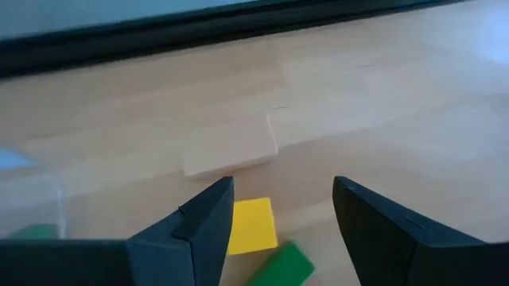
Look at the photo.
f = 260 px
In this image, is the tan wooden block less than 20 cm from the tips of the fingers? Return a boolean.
True
